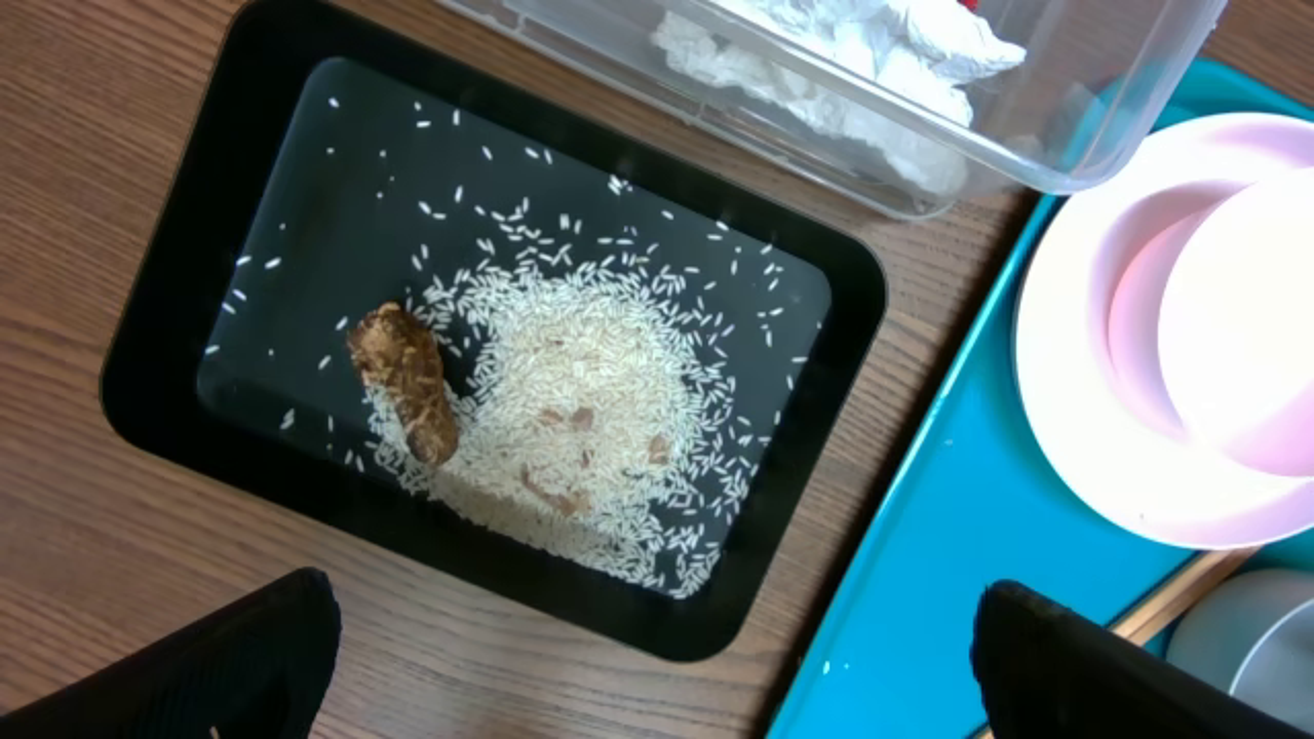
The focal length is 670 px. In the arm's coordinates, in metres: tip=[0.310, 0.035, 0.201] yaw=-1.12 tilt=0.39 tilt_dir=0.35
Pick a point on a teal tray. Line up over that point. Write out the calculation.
Teal tray: at (982, 522)
Going straight down, the gripper lands at: (638, 416)
Offset right in the picture ≈ 0.160 m
Offset up in the picture ≈ -0.050 m
Picture right, in the arm's axes = (cos(yaw), sin(yaw)) = (cos(-1.12), sin(-1.12)) = (0.436, -0.900)
Picture up, in the arm's axes = (-sin(yaw), cos(yaw)) = (0.900, 0.436)
Move = offset right · picture right + offset up · picture up = 0.160 · (0.436, -0.900) + (-0.050) · (0.900, 0.436) = (0.025, -0.166) m
Goal = tip + move = (0.310, 0.035) + (0.025, -0.166) = (0.335, -0.131) m
Distance to move = √(0.025² + (-0.166)²) = 0.168 m
Already lined up (within 0.02 m)? 0.168 ≥ 0.02, so no
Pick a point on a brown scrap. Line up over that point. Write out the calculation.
Brown scrap: at (391, 339)
Going straight down, the gripper lands at: (638, 416)
Offset right in the picture ≈ -0.101 m
Offset up in the picture ≈ 0.033 m
Picture right, in the arm's axes = (cos(yaw), sin(yaw)) = (cos(-1.12), sin(-1.12)) = (0.436, -0.900)
Picture up, in the arm's axes = (-sin(yaw), cos(yaw)) = (0.900, 0.436)
Move = offset right · picture right + offset up · picture up = -0.101 · (0.436, -0.900) + 0.033 · (0.900, 0.436) = (-0.014, 0.105) m
Goal = tip + move = (0.310, 0.035) + (-0.014, 0.105) = (0.296, 0.140) m
Distance to move = √((-0.014)² + 0.105²) = 0.106 m
Already lined up (within 0.02 m)? 0.106 ≥ 0.02, so no
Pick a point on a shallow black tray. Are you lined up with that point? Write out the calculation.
Shallow black tray: at (290, 33)
Going straight down, the gripper lands at: (638, 416)
Offset right in the picture ≈ -0.138 m
Offset up in the picture ≈ 0.153 m
Picture right, in the arm's axes = (cos(yaw), sin(yaw)) = (cos(-1.12), sin(-1.12)) = (0.436, -0.900)
Picture up, in the arm's axes = (-sin(yaw), cos(yaw)) = (0.900, 0.436)
Move = offset right · picture right + offset up · picture up = -0.138 · (0.436, -0.900) + 0.153 · (0.900, 0.436) = (0.078, 0.191) m
Goal = tip + move = (0.310, 0.035) + (0.078, 0.191) = (0.388, 0.226) m
Distance to move = √(0.078² + 0.191²) = 0.206 m
Lined up (within 0.02 m)? 0.206 ≥ 0.02, so no
